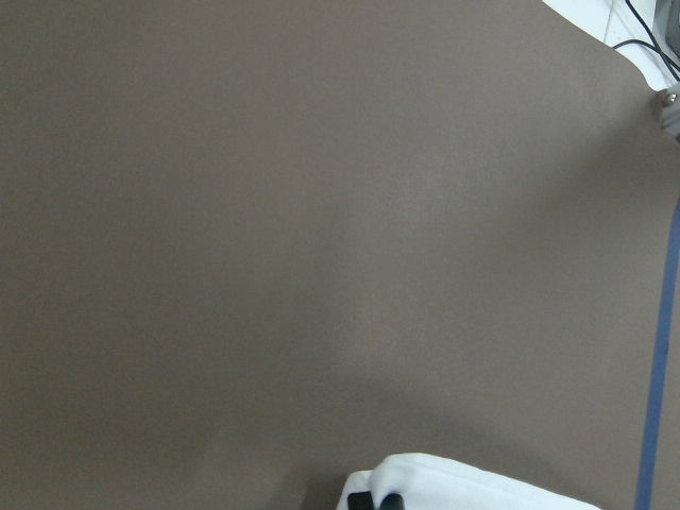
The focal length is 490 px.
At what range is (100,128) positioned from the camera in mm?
175

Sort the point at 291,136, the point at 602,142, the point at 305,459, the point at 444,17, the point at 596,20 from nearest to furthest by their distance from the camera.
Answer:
1. the point at 305,459
2. the point at 291,136
3. the point at 444,17
4. the point at 602,142
5. the point at 596,20

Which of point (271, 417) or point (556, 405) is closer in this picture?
point (271, 417)

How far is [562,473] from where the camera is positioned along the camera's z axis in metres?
0.22

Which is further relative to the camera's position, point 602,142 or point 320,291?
point 602,142

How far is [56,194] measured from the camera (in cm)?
16.4

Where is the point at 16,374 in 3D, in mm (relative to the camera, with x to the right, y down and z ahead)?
(-97, 35, 147)

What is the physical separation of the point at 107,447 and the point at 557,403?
0.612 feet

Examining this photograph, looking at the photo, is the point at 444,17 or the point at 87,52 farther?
the point at 444,17

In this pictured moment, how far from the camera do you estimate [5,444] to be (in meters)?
0.14

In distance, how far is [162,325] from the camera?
167 millimetres

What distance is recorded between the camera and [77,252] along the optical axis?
162 mm

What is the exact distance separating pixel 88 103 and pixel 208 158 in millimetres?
45

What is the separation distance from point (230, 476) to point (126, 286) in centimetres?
7.2

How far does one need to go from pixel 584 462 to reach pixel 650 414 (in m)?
0.05

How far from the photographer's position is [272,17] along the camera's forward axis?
21.7cm

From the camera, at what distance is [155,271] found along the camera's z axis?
171 mm

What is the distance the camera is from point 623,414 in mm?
241

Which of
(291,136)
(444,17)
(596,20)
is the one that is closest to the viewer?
(291,136)

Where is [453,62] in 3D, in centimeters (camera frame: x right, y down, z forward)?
(5.8, -10.1, 25.5)

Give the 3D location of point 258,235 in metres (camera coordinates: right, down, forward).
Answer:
(-0.031, -0.009, 0.189)

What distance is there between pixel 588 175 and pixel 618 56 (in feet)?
0.32

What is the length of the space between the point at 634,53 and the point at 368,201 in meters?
0.47
